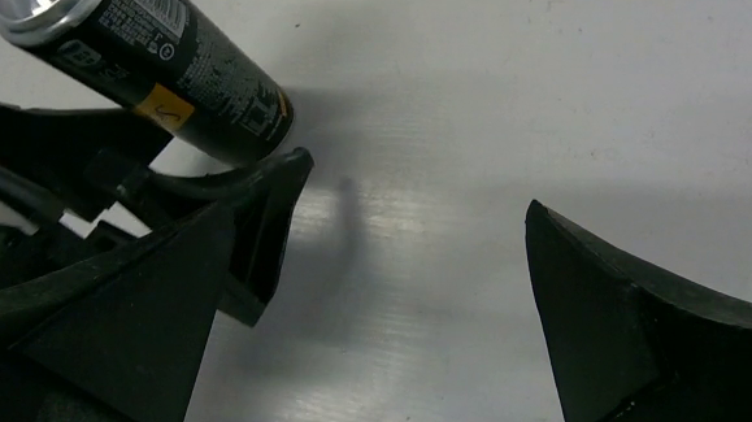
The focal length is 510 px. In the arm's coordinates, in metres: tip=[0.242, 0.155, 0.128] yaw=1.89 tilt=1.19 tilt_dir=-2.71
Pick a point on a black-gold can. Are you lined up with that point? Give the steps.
Black-gold can: pixel (79, 0)
Spot straight below the gripper: (450, 259)
Offset right in the image ≈ -0.100 m
Offset up in the image ≈ 0.074 m
Image right, in the arm's axes = (cos(yaw), sin(yaw)) = (cos(1.89), sin(1.89)) = (-0.314, 0.949)
Image up, in the arm's axes = (-sin(yaw), cos(yaw)) = (-0.949, -0.314)
Move = offset right * image right + offset up * image up = -0.100 * (-0.314, 0.949) + 0.074 * (-0.949, -0.314) = (-0.039, -0.118) m
Goal = tip + move = (0.242, 0.155) + (-0.039, -0.118) = (0.203, 0.037) m
Distance to move = sqrt((-0.039)^2 + (-0.118)^2) = 0.124 m
Lined up (within 0.02 m)? 0.124 >= 0.02, so no
